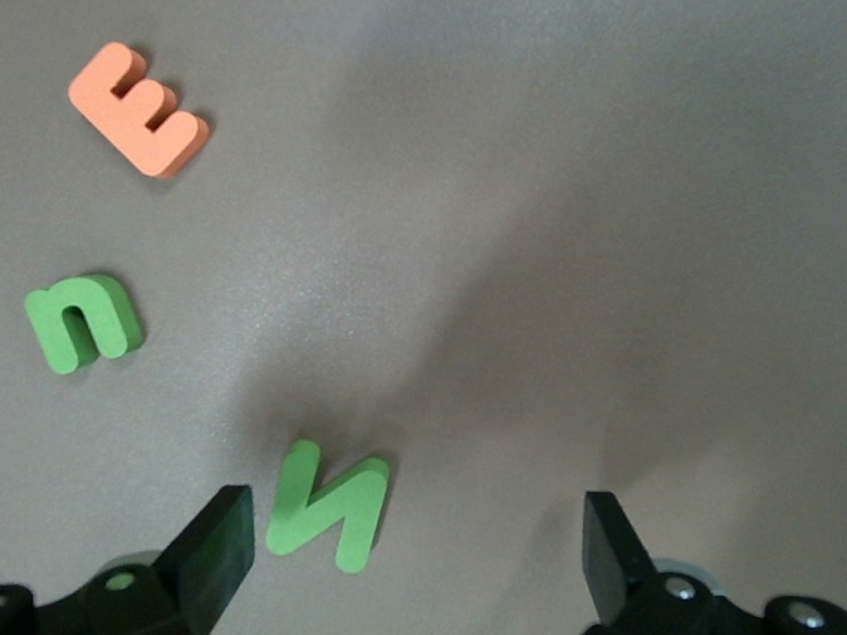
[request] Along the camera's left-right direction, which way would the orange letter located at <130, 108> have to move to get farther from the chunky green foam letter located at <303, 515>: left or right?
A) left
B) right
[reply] A
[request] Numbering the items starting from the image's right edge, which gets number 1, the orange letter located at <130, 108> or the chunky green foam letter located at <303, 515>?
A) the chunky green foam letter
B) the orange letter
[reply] A
